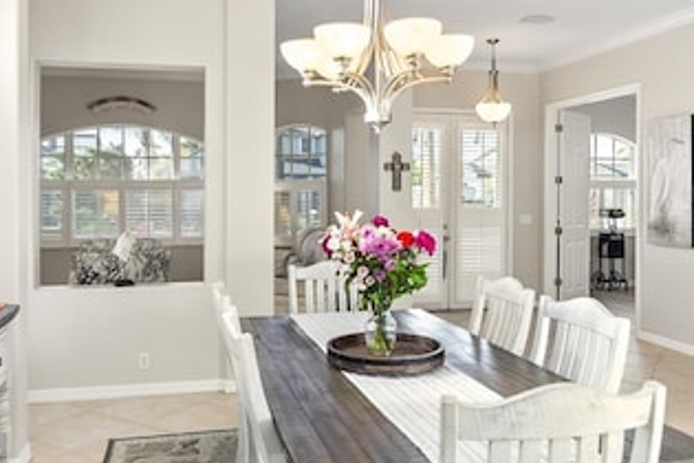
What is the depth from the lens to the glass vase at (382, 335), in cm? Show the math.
Opposite edges: (382, 309), (382, 356)
Real size across the line of sight ≈ 16.7 cm
Apparent size = 356 - 309 = 47 px
Focal length ≈ 660 px
Depth = focal length · real size / apparent size = 660 · 16.7 / 47 = 234.5 cm
